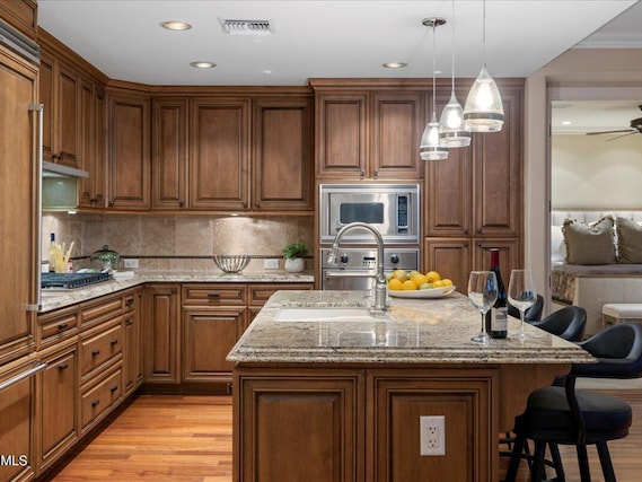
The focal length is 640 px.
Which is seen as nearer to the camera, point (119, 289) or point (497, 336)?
point (497, 336)

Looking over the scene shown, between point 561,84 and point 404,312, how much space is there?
313 centimetres

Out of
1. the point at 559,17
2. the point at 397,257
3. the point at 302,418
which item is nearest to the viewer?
the point at 302,418

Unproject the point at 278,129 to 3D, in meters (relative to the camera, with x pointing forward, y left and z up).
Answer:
(5.11, 0.34, 0.89)

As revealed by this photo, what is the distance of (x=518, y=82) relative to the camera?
4.91 metres

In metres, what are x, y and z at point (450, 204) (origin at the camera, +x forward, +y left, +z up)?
(4.91, -0.99, 0.28)

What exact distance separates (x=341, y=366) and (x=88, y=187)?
10.5ft

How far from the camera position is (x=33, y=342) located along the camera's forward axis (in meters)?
2.68

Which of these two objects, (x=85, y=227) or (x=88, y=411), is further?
(x=85, y=227)

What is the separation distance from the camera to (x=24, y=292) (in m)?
2.55

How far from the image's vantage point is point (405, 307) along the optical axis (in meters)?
2.83

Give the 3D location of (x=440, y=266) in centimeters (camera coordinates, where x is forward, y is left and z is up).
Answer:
(490, -91, -20)

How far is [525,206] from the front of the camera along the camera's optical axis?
16.1ft

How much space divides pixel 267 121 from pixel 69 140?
5.20 ft

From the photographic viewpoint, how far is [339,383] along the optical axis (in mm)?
1951

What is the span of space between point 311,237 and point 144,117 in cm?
169

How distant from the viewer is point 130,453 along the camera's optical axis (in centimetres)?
351

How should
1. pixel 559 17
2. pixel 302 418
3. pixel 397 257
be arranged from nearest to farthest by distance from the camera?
pixel 302 418
pixel 559 17
pixel 397 257

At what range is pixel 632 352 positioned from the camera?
2.23 metres

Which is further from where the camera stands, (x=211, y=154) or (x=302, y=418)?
(x=211, y=154)

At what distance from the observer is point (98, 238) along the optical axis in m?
5.35

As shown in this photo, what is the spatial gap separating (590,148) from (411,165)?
480cm

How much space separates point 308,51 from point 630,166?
6184 mm
